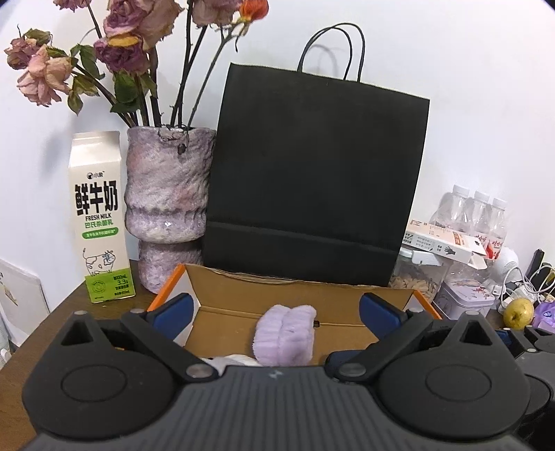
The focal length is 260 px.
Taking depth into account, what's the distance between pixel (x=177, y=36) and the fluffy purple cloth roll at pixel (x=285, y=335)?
About 0.470 meters.
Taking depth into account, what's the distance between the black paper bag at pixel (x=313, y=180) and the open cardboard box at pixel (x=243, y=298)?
About 0.173 meters.
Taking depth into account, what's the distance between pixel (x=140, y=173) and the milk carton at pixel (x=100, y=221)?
About 0.081 meters.
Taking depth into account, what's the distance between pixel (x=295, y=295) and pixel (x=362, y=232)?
About 0.116 meters.
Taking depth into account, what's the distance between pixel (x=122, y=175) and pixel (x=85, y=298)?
About 0.190 meters.
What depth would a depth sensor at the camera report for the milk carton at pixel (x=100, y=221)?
About 0.271 meters.
